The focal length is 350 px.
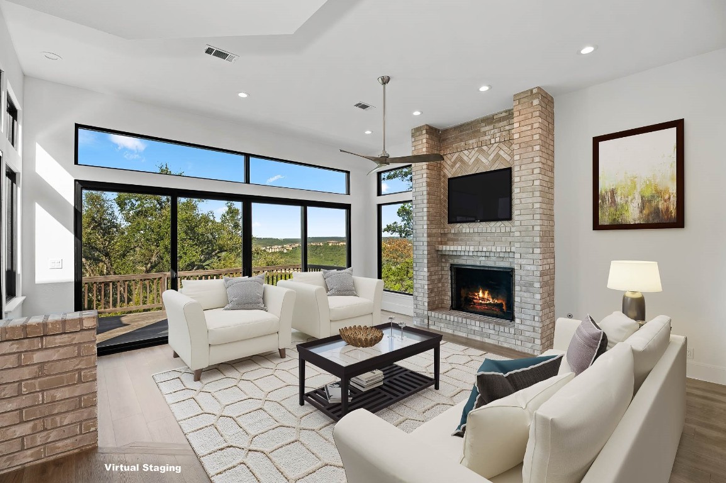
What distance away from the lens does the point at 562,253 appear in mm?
4086

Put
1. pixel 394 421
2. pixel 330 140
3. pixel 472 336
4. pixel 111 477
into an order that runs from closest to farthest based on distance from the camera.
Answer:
1. pixel 111 477
2. pixel 394 421
3. pixel 472 336
4. pixel 330 140

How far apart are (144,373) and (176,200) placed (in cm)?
210

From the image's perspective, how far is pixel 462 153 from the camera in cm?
509

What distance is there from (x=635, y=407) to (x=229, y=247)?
4637 mm

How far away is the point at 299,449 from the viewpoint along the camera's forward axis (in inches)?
85.7

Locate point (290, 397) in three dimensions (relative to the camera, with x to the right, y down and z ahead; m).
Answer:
(-0.59, 1.26, 2.85)

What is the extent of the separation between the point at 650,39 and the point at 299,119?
3.79 m

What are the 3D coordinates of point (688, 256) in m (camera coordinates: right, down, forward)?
(3.01, 0.14, 3.26)

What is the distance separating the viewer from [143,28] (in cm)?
249

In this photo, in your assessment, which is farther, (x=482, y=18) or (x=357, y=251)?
(x=357, y=251)

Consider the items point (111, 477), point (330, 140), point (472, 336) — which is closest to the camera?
point (111, 477)

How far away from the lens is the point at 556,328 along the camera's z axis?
2775mm

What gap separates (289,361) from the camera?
3656 mm

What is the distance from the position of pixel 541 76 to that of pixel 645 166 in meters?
1.37

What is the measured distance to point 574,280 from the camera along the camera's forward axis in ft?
13.1

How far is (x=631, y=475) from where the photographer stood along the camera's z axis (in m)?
1.09

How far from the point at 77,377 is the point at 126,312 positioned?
2.23 m

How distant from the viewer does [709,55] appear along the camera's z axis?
3.16 m

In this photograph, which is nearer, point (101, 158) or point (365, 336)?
point (365, 336)

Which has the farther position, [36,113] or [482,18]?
[36,113]

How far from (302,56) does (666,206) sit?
146 inches

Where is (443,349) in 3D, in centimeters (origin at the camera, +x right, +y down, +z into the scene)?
(93, 125, 408)
